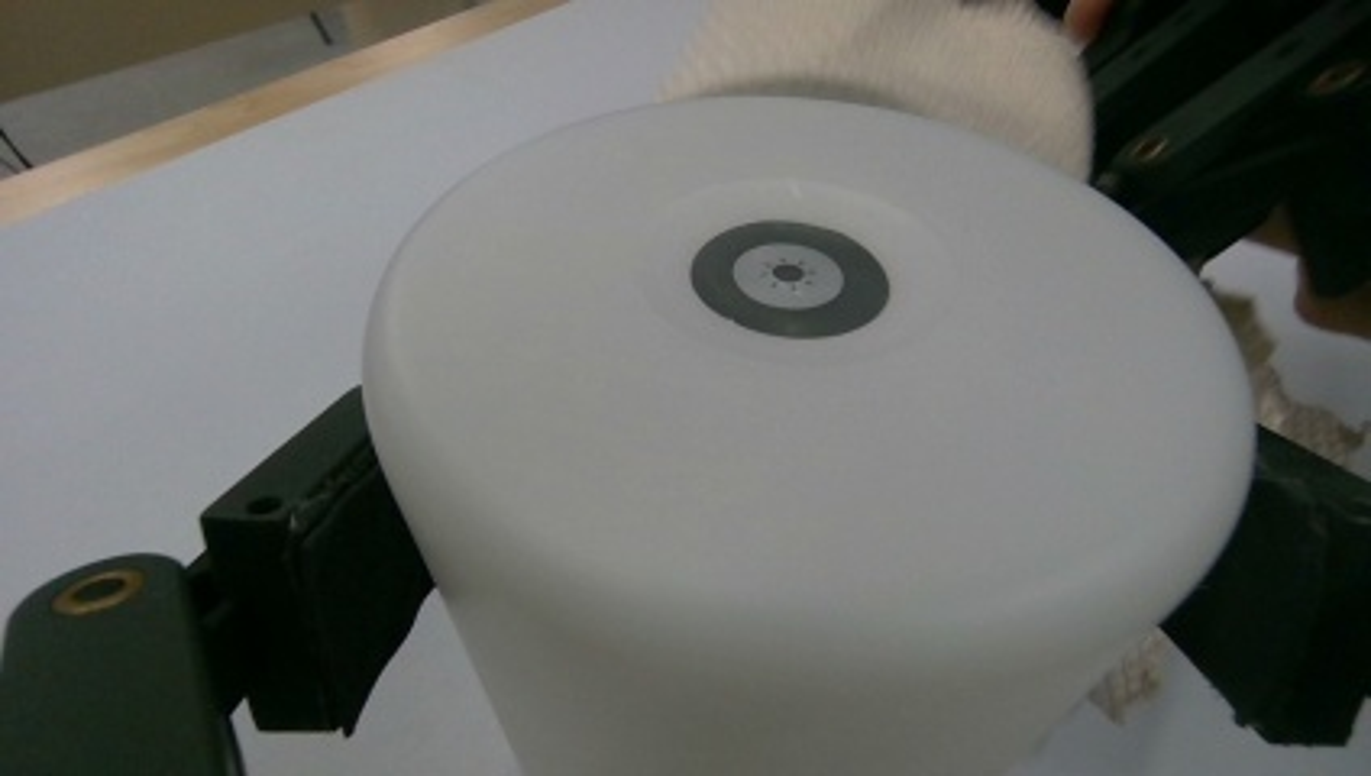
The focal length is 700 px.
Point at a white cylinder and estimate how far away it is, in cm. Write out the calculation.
Position in the image: (809, 438)
Opposite edges: (373, 436), (1252, 436)
Size in the image = 1252 - 373 = 879 px
Actual size ≈ 7.5 cm
Depth = focal length * actual size / size in the image = 700 * 7.5 / 879 = 6.0 cm
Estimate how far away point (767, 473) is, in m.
0.05
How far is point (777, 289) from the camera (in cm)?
6.8
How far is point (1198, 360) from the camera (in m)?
0.06
